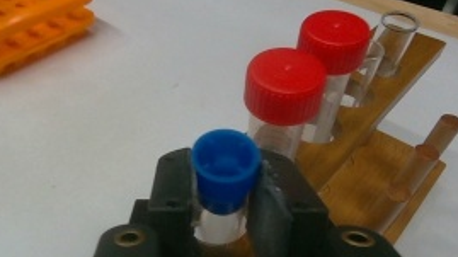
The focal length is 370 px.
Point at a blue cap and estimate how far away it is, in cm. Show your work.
Position in the image: (227, 154)
Edges: (226, 130), (226, 213)
Apparent size = 213 − 130 = 83 px
Physical size ≈ 2.0 cm
Depth = focal length × physical size / apparent size = 370 × 2.0 / 83 = 8.9 cm
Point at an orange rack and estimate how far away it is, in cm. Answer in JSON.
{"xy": [28, 16], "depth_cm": 30.7}
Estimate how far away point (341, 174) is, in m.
0.222
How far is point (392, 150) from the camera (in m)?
0.235
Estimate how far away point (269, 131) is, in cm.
8.6
